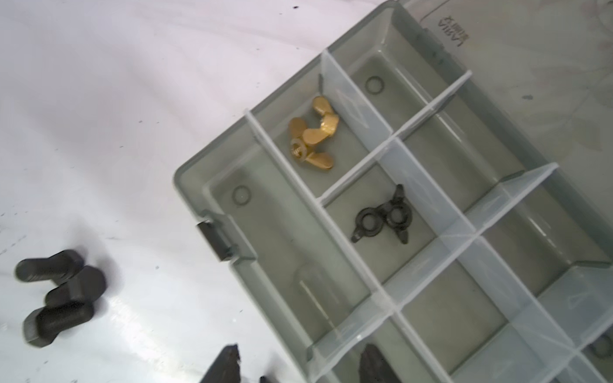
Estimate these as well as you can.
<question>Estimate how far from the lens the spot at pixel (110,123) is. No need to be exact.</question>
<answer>25 cm</answer>
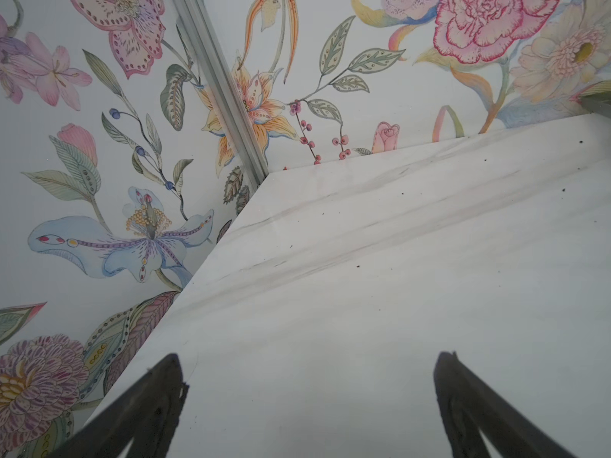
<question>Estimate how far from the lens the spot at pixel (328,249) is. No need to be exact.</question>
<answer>29 cm</answer>
